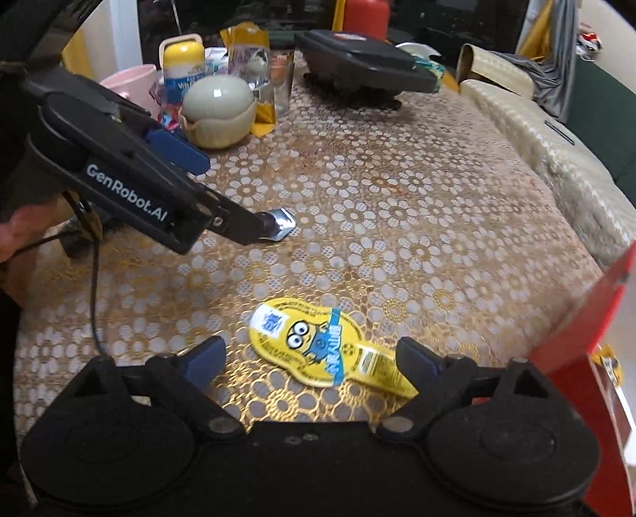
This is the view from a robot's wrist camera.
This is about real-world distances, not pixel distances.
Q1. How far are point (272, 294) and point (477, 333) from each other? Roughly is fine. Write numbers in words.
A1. sixteen centimetres

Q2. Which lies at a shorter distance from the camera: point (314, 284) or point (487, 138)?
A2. point (314, 284)

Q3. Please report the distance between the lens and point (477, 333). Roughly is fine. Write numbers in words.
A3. twenty centimetres

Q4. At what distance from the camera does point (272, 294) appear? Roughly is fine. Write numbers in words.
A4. twenty-one centimetres

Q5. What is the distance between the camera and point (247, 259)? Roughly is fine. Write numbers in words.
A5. twenty-three centimetres

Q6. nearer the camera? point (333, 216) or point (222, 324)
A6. point (222, 324)

